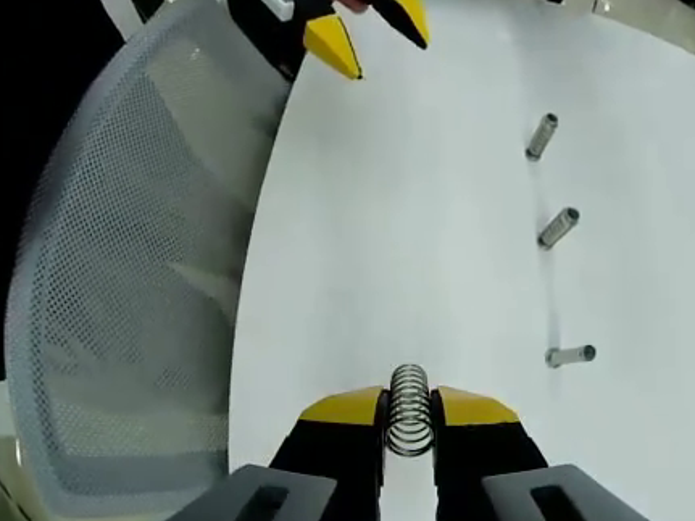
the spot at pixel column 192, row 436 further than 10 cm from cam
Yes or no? yes
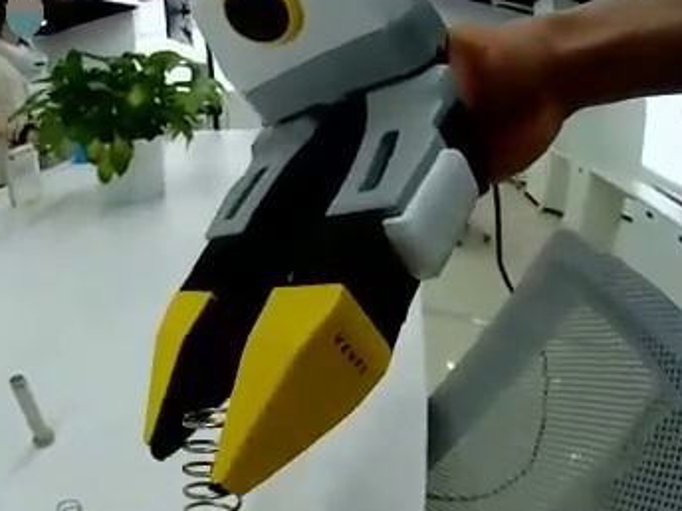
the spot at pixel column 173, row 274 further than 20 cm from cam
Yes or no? yes
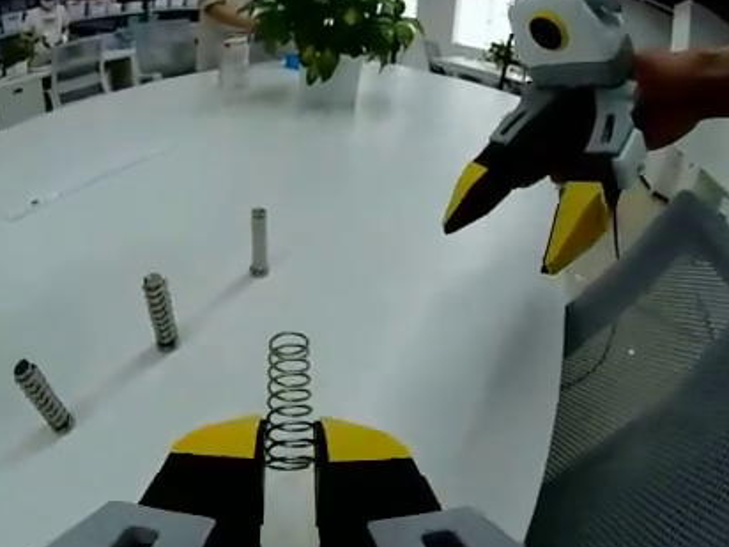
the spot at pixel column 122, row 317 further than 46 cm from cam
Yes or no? no
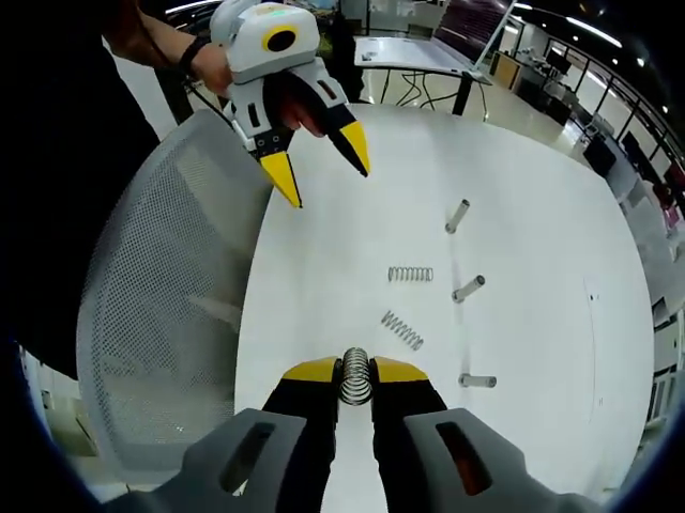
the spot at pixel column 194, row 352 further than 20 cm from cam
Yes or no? yes
